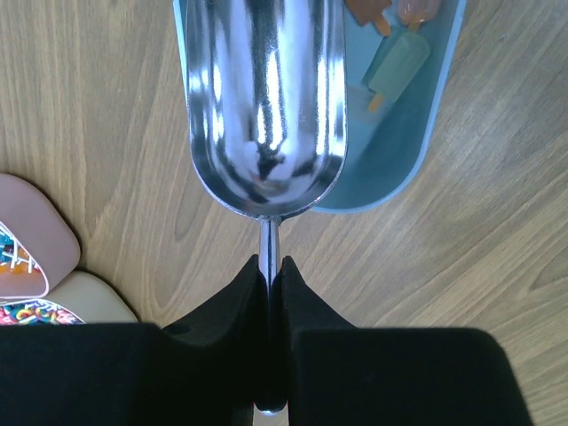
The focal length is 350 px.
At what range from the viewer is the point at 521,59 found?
0.145 m

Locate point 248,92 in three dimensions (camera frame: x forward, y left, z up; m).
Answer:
(0.112, 0.012, 0.040)

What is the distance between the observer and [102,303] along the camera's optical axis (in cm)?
30.9

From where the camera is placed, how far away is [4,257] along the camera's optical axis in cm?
31.6

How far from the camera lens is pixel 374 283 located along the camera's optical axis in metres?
0.237

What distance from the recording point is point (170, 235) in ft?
0.873

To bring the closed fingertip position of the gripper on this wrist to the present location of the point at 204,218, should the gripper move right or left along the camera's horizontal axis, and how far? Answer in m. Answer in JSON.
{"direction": "left", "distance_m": 0.052}

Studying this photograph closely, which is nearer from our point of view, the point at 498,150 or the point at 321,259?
the point at 498,150

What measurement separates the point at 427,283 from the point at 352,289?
0.050 m

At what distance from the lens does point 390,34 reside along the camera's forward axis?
0.148 m

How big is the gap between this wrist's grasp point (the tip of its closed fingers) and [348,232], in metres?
0.084

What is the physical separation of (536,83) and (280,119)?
11.9cm

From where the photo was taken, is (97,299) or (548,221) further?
(97,299)

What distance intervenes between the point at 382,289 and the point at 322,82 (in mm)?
167

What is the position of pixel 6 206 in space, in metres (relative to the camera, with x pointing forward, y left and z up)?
(0.250, 0.203, 0.008)

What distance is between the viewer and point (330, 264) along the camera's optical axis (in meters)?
0.238

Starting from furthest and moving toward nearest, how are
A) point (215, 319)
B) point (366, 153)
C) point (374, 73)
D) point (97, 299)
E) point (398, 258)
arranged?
1. point (97, 299)
2. point (398, 258)
3. point (366, 153)
4. point (374, 73)
5. point (215, 319)

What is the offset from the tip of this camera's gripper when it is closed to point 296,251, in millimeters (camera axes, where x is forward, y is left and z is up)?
(91, -14, -5)

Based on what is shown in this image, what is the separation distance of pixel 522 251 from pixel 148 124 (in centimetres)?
23.2

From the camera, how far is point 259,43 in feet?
0.342

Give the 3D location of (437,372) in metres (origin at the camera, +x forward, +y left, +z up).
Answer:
(0.031, -0.014, -0.014)

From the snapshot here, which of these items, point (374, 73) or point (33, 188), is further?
point (33, 188)

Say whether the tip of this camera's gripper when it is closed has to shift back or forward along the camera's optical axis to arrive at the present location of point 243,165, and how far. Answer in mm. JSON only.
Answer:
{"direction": "back", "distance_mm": 27}

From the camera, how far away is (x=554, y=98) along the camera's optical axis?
14.9 cm

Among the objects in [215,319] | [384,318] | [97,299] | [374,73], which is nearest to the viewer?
[215,319]

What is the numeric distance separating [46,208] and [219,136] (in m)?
0.224

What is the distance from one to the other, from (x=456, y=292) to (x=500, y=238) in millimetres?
48
